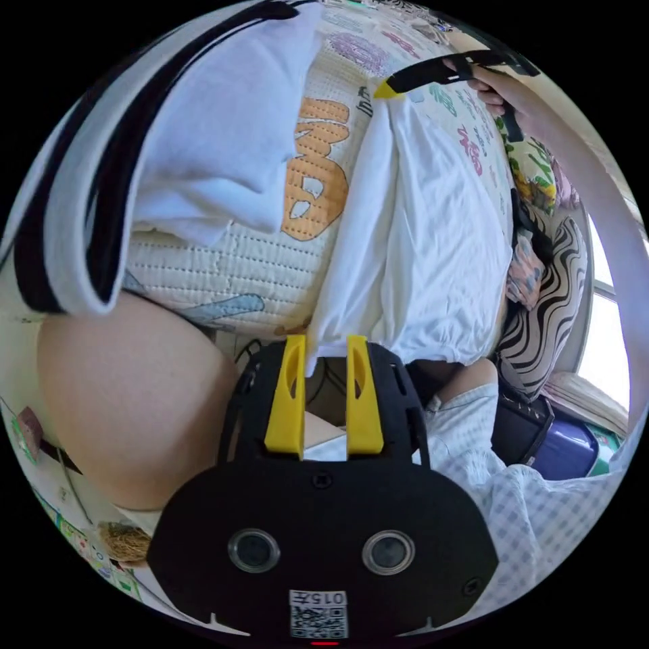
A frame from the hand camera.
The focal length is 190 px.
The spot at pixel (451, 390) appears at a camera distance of 457 mm.
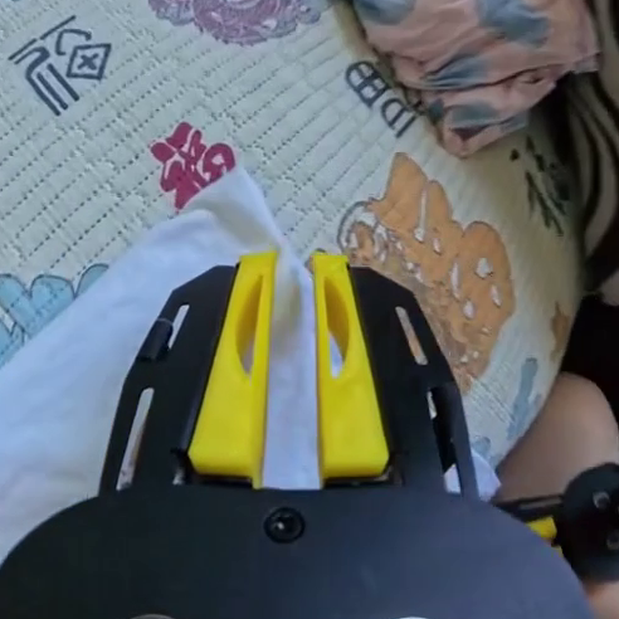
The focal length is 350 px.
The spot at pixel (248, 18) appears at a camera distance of 193 mm.
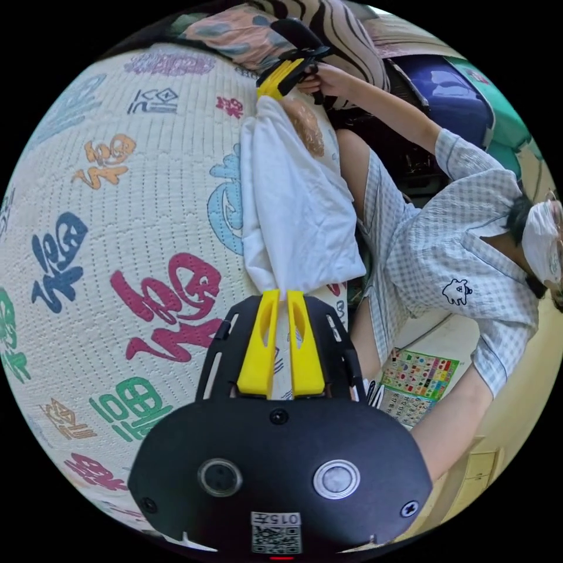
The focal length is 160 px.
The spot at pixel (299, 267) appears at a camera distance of 259 mm.
